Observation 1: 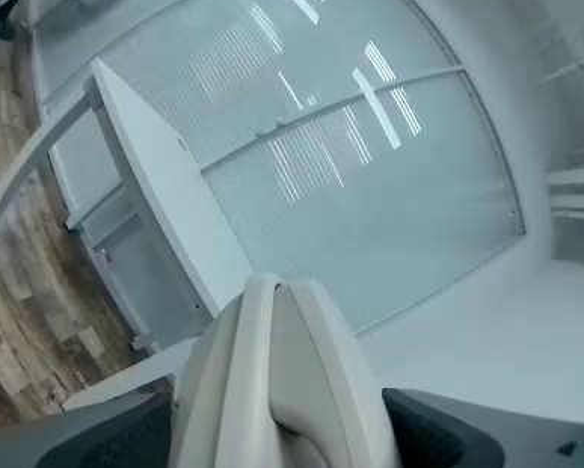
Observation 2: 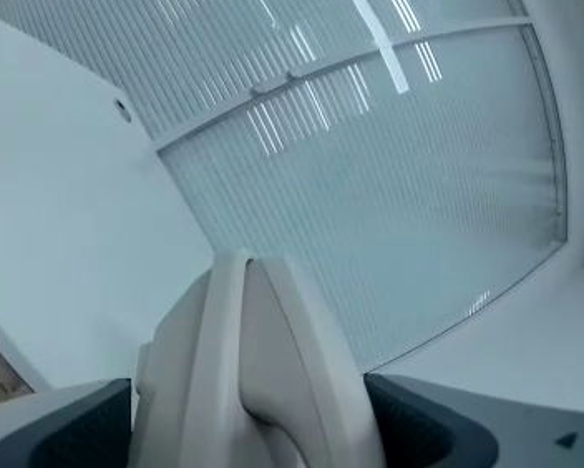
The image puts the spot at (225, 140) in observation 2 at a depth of 0.69 m.
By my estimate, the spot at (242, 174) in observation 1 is 1.10 m from the camera.
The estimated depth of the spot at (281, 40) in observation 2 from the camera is 0.64 m.
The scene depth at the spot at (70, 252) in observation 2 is 0.20 m.
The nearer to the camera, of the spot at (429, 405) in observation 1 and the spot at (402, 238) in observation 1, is the spot at (429, 405) in observation 1.
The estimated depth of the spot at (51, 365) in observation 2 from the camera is 0.12 m.
